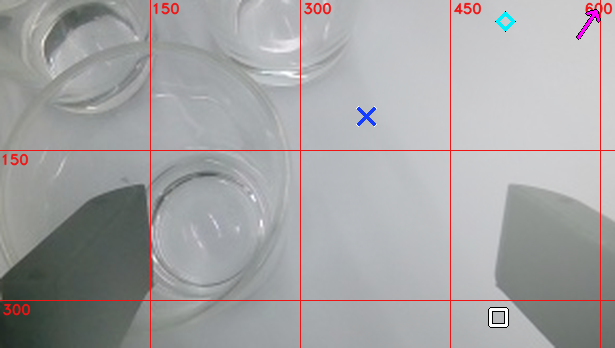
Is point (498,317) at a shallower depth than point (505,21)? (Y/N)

Y

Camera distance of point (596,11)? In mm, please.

219 mm

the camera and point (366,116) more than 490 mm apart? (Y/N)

N

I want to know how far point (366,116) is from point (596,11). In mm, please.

120 mm

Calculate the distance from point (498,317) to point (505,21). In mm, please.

133 mm

